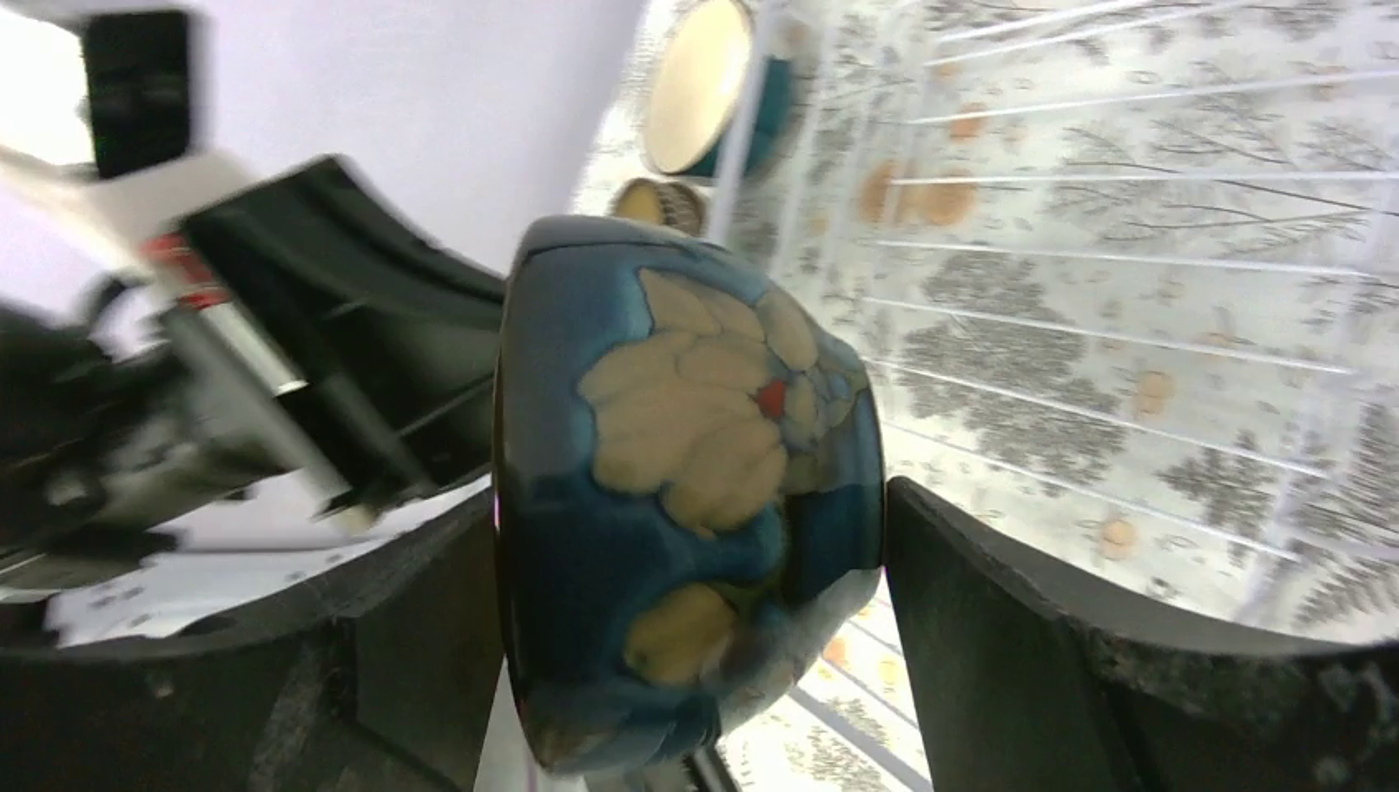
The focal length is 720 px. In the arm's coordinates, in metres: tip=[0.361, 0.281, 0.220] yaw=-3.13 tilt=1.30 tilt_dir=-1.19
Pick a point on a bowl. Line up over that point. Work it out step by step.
Bowl: at (693, 495)
Where the gripper would land: (1140, 528)
Gap right in the picture ≈ 0.035 m, after correcting for the viewing angle (in raw pixels, the point is left of the landing spot)
Gap up in the picture ≈ -0.006 m, after correcting for the viewing angle (in raw pixels, the point is above the landing spot)
Picture right, in the arm's axes = (cos(yaw), sin(yaw)) = (cos(-3.13), sin(-3.13)) = (-1.000, -0.012)
Picture up, in the arm's axes = (-sin(yaw), cos(yaw)) = (0.012, -1.000)
Move = gap right × picture right + gap up × picture up = 0.035 × (-1.000, -0.012) + (-0.006) × (0.012, -1.000) = (-0.035, 0.006) m
Target = tip + move = (0.361, 0.281) + (-0.035, 0.006) = (0.326, 0.287) m
Length of the move = √((-0.035)² + 0.006²) = 0.036 m
Lined up to begin with (within 0.02 m)? 0.036 ≥ 0.02, so no
